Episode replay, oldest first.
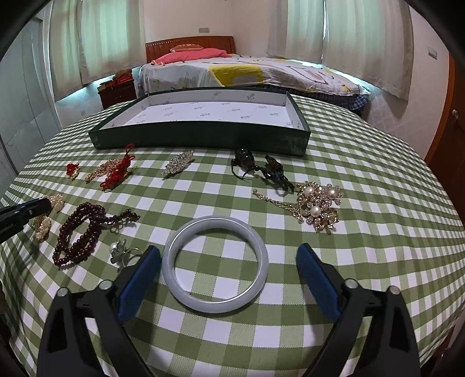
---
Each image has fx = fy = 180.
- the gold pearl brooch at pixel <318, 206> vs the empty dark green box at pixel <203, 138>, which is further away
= empty dark green box
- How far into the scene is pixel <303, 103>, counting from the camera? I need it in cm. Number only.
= 34.6
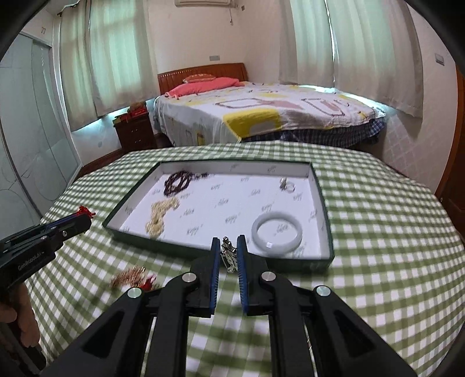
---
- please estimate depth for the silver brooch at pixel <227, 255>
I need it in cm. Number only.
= 14.4
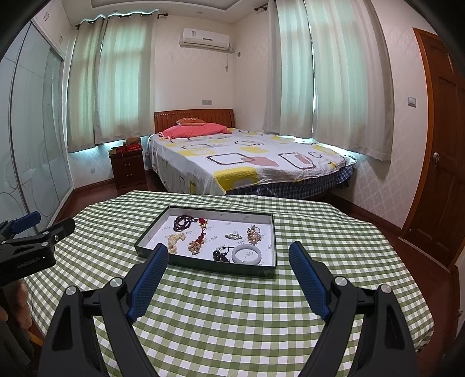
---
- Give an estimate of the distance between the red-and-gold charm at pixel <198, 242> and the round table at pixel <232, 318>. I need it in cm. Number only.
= 23.1
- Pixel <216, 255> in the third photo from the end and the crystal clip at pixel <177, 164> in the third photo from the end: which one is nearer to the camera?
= pixel <216, 255> in the third photo from the end
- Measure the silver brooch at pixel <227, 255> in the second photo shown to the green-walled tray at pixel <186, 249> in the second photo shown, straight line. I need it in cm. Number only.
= 7.5
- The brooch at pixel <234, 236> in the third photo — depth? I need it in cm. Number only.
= 47.4
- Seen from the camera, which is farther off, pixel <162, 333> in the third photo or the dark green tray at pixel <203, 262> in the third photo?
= dark green tray at pixel <203, 262> in the third photo
